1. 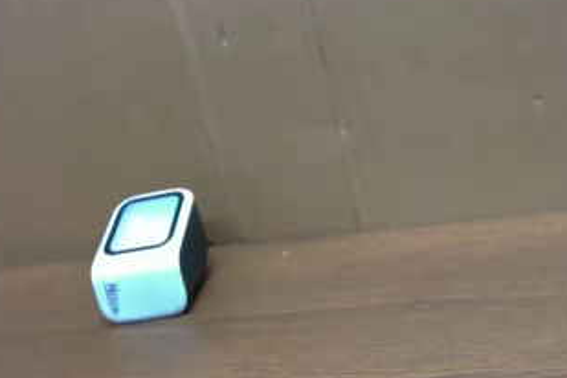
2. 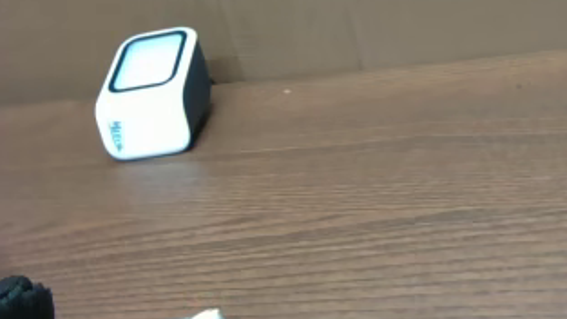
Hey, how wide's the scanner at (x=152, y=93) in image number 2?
around 0.115 metres
